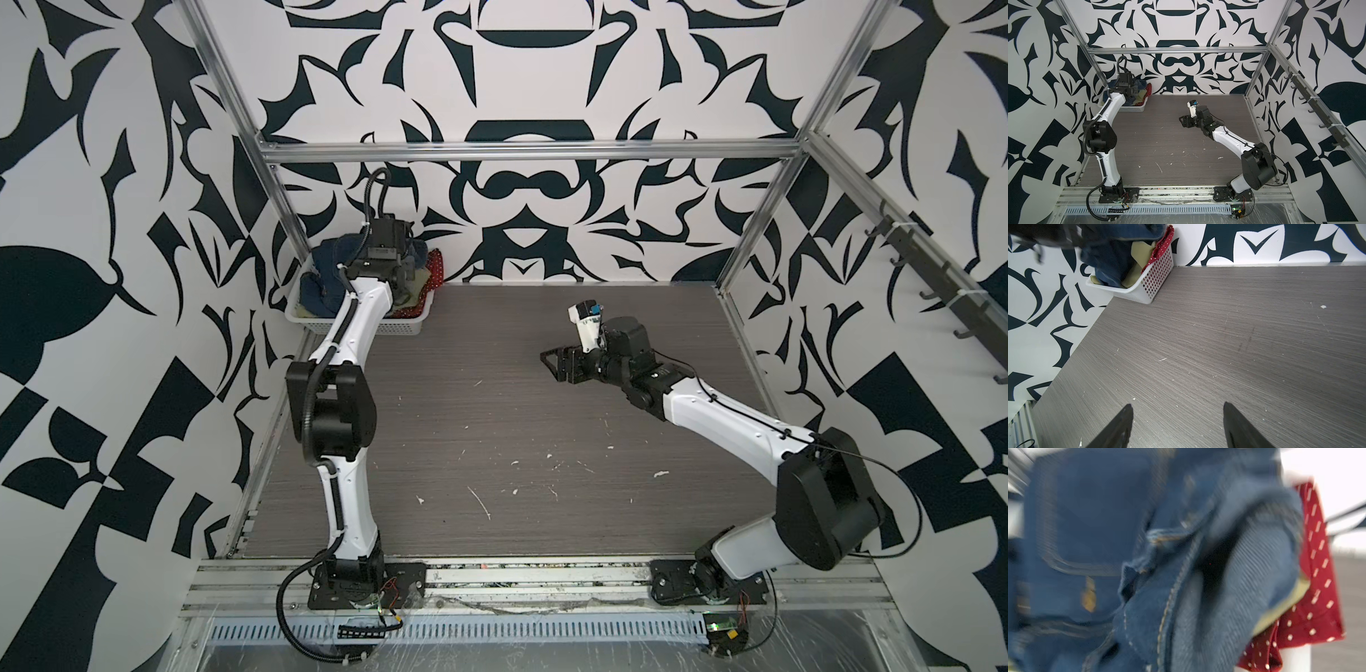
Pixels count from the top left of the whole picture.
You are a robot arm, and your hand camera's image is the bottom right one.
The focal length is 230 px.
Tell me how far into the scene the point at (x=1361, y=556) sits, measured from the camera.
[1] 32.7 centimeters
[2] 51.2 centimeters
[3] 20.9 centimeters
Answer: 1
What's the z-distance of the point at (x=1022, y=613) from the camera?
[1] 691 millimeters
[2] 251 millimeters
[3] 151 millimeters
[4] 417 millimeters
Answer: 2
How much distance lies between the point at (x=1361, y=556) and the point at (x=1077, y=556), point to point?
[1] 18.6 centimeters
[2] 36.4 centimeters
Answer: 2
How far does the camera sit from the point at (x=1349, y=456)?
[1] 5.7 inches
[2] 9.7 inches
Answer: 2
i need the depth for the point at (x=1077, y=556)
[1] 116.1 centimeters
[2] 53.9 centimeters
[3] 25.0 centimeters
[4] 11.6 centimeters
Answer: 3
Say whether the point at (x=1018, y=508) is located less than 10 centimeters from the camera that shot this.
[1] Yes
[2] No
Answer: 2
